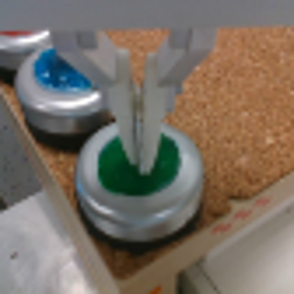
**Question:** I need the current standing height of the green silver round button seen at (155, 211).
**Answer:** approx. 3.7 cm

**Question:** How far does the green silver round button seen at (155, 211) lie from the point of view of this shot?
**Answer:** approx. 16.9 cm

